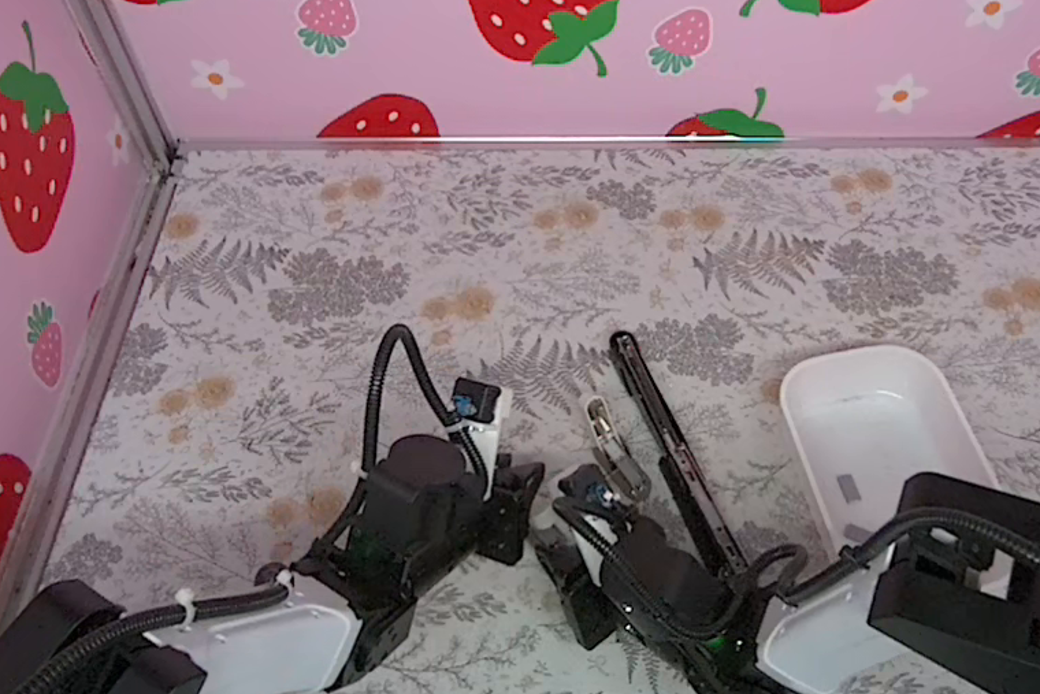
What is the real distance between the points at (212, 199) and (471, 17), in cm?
37.8
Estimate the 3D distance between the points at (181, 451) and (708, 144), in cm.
69.3
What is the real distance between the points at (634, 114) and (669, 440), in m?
0.449
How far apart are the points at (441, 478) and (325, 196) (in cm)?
58.0
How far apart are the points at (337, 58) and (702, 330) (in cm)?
53.4
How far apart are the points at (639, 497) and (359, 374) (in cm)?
31.5
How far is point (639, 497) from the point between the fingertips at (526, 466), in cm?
12.0
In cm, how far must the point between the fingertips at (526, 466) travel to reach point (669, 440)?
14.7
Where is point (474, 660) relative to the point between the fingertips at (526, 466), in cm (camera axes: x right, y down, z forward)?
-4.1, 15.5, -5.0
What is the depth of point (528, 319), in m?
1.077
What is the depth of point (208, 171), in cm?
121.3
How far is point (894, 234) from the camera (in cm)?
115.3
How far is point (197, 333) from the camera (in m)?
1.066
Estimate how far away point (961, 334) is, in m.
1.066
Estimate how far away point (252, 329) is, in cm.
106.9
